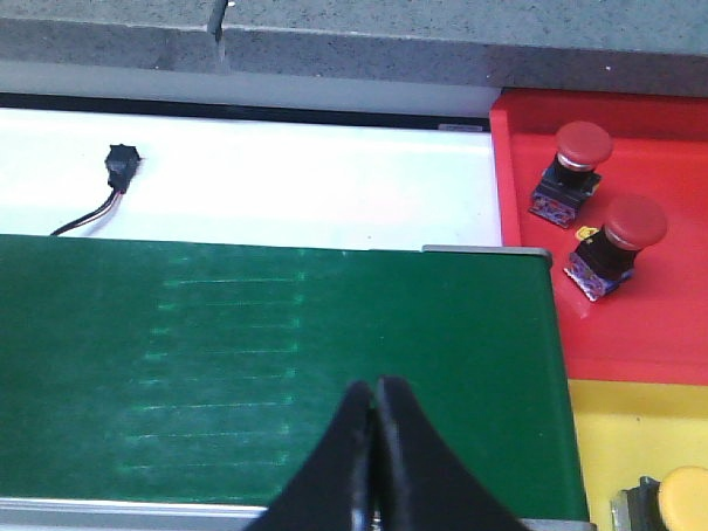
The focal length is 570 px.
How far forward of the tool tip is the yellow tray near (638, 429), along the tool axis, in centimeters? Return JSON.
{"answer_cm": 20.6}
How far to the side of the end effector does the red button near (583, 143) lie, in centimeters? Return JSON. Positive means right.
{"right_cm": 13.6}
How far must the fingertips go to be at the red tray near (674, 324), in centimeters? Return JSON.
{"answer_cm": 34.9}
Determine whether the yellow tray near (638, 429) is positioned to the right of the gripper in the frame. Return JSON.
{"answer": true}
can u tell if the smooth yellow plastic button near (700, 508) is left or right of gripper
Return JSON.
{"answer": "right"}
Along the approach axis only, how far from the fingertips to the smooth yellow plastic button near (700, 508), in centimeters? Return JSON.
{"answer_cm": 11.3}
